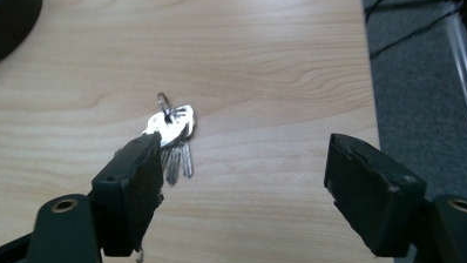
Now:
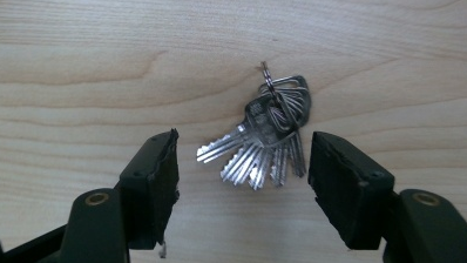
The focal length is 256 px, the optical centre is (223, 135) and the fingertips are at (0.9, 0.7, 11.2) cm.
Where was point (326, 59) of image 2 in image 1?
[207, 98]
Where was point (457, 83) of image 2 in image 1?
[292, 113]
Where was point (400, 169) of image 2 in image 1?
[268, 172]
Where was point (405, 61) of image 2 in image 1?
[256, 100]
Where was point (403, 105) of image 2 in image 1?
[259, 126]
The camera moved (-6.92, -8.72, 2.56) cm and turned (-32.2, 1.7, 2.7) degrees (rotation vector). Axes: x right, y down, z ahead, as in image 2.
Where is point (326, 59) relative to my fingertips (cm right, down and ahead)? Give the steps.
In image 1: (207, 98)
Lens distortion: small
Corrected for the turn = (207, 98) rotated by (32.2, -1.7, -2.7) degrees = (187, -82)
Disparity in y = -82 - 59 = -141 px
Pixels from centre = -82 - 135 = -217 px
Depth = (focal length · move down - pixels from centre · move ahead) / disparity = (256 · (-8.72) - (-217) · 2.56) / (-141) = (-2232.32 - (-555.52)) / (-141) = -1676.8 / (-141) = 11.9 cm
Right of the camera = (x - centre x) · depth / focal length = (326 - 223) · 11.9 / 256 = 4.8 cm
Down from the camera = (y - centre y) · depth / focal length = (59 - 135) · 11.9 / 256 = -3.5 cm
From the fingertips = (right, down, depth) - fingertips = (4.8, -3.5, 11.9) - (0.9, 0.7, 11.2) = (3.9, -4.2, 0.7) cm
Is that point where the fingertips would close? no
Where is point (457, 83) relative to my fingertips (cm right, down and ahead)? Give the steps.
In image 1: (292, 113)
Lens distortion: small
Corrected for the turn = (292, 113) rotated by (32.2, -1.7, -2.7) degrees = (295, -62)
Disparity in x = 295 - 457 = -162 px
Pixels from centre = 295 - 223 = 72 px
Depth = (focal length · move right - pixels from centre · move ahead) / disparity = (256 · (-6.92) - 72 · 2.56) / (-162) = (-1771.52 - 184.32) / (-162) = -1955.84 / (-162) = 12.1 cm
Right of the camera = (x - centre x) · depth / focal length = (457 - 223) · 12.1 / 256 = 11.1 cm
Down from the camera = (y - centre y) · depth / focal length = (83 - 135) · 12.1 / 256 = -2.5 cm
From the fingertips = (right, down, depth) - fingertips = (11.1, -2.5, 12.1) - (0.9, 0.7, 11.2) = (10.2, -3.2, 0.9) cm
Is that point where the fingertips would close? no
